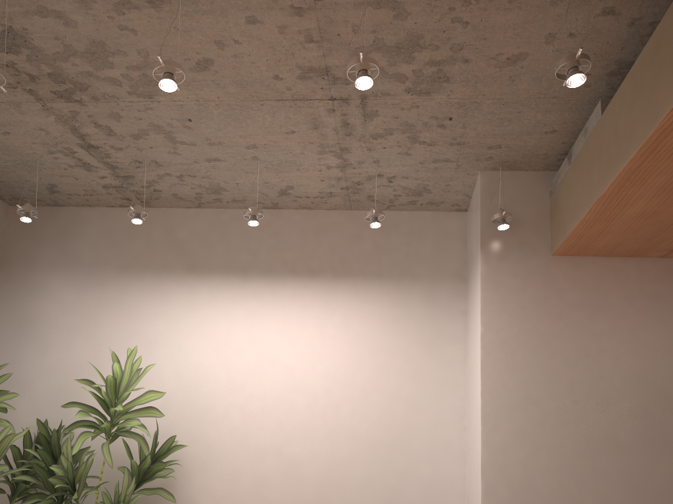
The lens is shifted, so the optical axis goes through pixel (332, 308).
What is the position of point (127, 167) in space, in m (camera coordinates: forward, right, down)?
(4.24, -1.50, -1.03)

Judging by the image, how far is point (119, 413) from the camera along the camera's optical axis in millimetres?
3886

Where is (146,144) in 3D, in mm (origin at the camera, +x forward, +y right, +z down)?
(3893, -1248, -1104)

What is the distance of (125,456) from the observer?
4.49 meters

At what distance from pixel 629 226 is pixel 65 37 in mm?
3145

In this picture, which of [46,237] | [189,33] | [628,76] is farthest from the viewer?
[46,237]

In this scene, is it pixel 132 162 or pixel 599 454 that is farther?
pixel 132 162

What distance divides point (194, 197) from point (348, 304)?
152cm

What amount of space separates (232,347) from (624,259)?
288 cm

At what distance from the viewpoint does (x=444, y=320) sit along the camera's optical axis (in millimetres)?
4490

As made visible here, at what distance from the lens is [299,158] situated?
397 cm

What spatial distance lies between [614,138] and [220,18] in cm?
193

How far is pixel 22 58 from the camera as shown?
3.06 m

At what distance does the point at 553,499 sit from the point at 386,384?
143cm

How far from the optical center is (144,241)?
4.91 meters

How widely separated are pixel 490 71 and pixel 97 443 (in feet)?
12.6

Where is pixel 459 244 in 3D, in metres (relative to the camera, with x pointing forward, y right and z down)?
(4.62, 1.01, -0.51)

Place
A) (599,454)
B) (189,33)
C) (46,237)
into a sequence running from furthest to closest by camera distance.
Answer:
(46,237), (599,454), (189,33)

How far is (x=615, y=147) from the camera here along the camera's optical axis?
271 cm

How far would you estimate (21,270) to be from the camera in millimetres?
4967

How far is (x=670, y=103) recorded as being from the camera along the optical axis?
7.10 feet

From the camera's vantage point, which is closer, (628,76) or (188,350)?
(628,76)

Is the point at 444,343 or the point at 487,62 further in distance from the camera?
the point at 444,343
